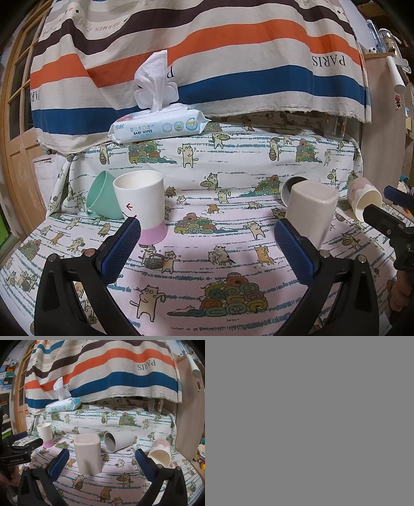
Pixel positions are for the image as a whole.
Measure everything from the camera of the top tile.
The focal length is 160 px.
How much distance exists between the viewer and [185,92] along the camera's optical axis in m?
0.37

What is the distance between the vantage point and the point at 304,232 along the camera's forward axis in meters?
0.17

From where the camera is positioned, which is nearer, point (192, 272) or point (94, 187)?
point (192, 272)

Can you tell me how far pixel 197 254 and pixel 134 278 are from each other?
9.8 cm

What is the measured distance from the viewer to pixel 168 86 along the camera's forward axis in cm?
31.6

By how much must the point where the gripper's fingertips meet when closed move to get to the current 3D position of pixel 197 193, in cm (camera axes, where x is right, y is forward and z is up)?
(-2.2, 23.1, -1.3)

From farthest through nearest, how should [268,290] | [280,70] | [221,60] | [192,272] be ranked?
[221,60] > [280,70] > [192,272] > [268,290]

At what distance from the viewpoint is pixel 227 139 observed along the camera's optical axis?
1.098 ft

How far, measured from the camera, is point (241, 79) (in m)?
0.33

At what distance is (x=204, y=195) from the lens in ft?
1.21

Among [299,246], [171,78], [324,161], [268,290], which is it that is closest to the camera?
[299,246]

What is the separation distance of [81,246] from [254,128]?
49.7cm

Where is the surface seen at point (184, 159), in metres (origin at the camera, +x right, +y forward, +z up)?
(-0.045, 0.329, 0.028)

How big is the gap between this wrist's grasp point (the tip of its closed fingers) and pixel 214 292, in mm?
109

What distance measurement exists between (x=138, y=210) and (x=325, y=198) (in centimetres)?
24.2

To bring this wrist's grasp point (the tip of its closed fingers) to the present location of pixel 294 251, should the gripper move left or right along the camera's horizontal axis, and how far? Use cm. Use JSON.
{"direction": "right", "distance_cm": 4.9}

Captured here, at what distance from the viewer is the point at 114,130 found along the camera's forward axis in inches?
11.36

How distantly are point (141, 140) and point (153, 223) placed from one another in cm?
18.5

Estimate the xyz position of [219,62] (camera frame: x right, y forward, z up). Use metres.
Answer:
(0.031, 0.317, 0.267)

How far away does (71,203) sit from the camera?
29.6cm

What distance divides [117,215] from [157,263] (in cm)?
14.8

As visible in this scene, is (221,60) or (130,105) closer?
(221,60)

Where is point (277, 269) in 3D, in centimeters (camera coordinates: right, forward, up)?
(9.7, 17.3, -13.2)

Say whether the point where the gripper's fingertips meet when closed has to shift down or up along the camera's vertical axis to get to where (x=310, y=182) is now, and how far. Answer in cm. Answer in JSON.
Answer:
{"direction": "up", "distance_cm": 2.0}

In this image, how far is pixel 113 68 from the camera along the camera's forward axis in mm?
276

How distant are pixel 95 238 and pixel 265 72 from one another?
1.688ft
